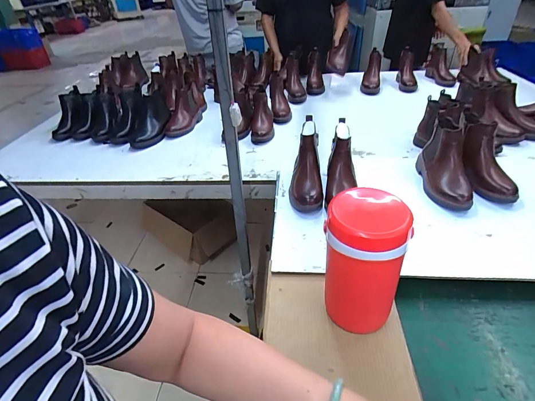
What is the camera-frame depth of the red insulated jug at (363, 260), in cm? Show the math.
Opposite edges: (379, 189), (344, 330)
Actual size across the line of sight ≈ 23.8 cm
Size in pixels = √((379 − 344)² + (330 − 189)²) = 145 px
Focal length ≈ 320 px
Depth = focal length × actual size ÷ size in pixels = 320 × 23.8 ÷ 145 = 52.5 cm
